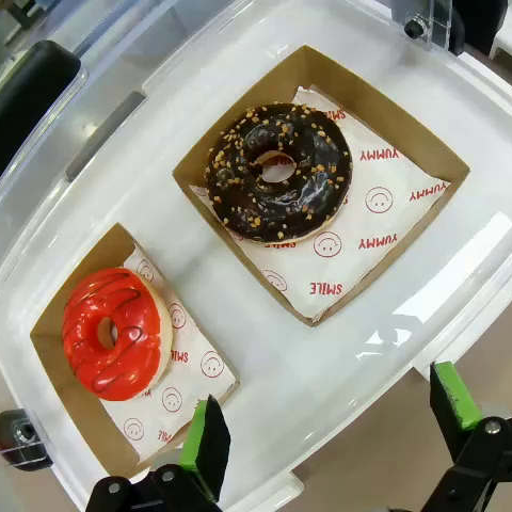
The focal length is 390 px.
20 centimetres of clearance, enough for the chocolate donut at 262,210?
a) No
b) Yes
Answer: b
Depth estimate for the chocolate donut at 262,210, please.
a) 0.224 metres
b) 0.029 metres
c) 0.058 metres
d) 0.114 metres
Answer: a
